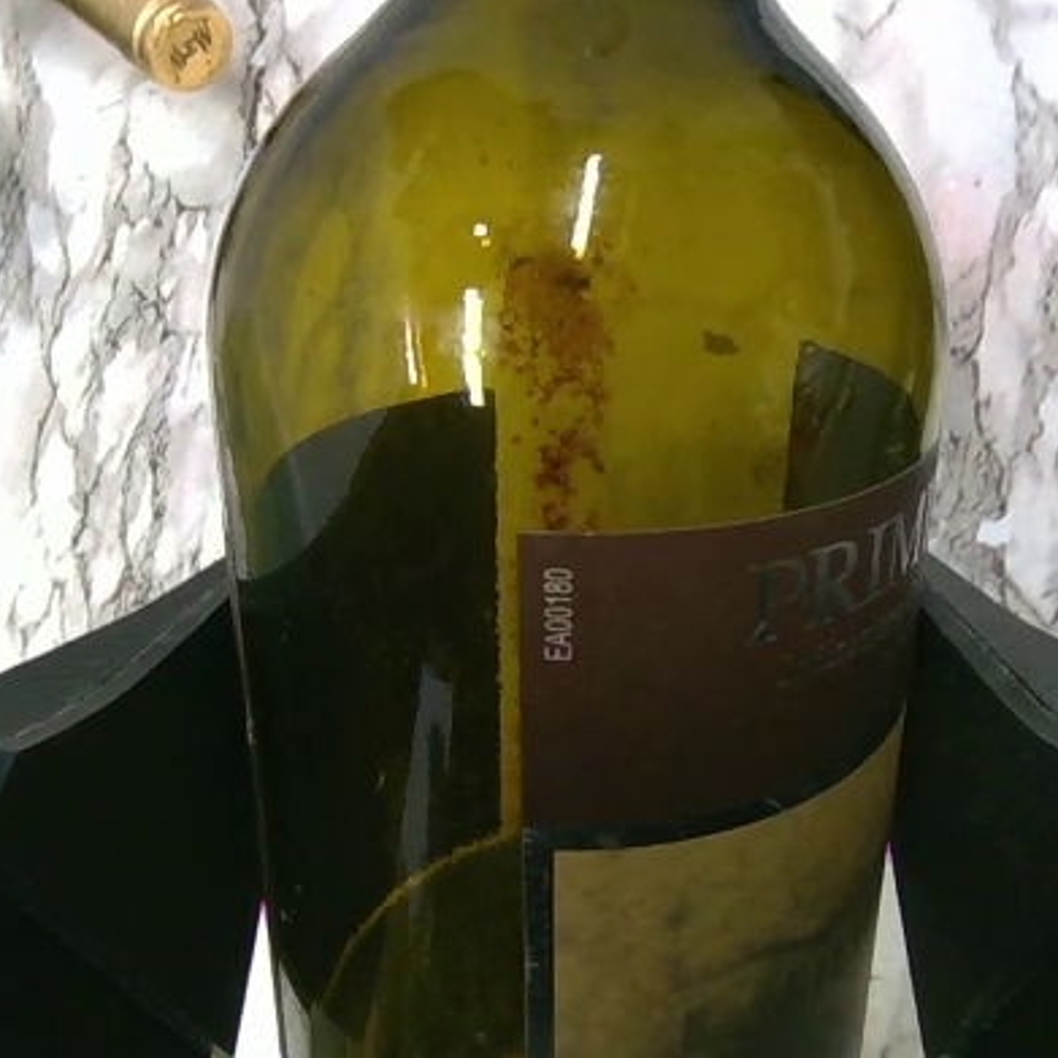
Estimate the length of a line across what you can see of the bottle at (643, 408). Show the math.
Actual span ≈ 6.5 cm
Opposite edges: (217, 408), (934, 408)
Span in the image = 934 − 217 = 717 px
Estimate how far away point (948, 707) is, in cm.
10.4
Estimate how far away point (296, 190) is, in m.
0.088
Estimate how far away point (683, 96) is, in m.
0.084
